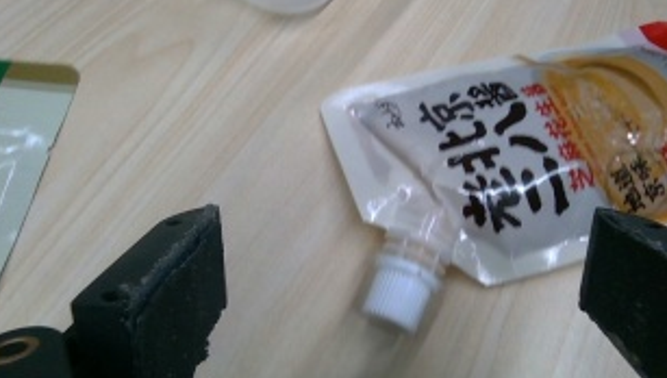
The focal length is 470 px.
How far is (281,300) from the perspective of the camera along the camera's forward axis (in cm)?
15.0

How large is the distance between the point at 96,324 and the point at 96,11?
0.184 metres

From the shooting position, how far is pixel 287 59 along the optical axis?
196mm

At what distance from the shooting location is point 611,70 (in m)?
0.174

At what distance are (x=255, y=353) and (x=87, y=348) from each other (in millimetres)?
83

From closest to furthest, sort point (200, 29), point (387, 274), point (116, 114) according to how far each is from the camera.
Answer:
point (387, 274), point (116, 114), point (200, 29)

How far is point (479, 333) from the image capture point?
5.69 inches

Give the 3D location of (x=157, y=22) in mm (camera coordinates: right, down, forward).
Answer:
(-73, -69, 204)

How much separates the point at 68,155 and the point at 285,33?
96 mm

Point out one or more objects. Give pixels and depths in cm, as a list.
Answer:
- spouted pouch [565, 148]: 15.5 cm

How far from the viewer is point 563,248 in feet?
0.497

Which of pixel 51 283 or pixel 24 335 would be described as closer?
pixel 24 335

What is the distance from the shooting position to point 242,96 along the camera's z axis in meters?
0.187

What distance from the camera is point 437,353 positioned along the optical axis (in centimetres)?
14.2

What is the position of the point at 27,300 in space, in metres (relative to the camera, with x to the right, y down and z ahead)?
(-0.094, 0.035, 0.150)

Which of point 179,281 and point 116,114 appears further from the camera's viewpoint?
point 116,114

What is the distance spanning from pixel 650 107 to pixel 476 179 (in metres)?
0.075

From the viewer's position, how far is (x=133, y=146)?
176 mm
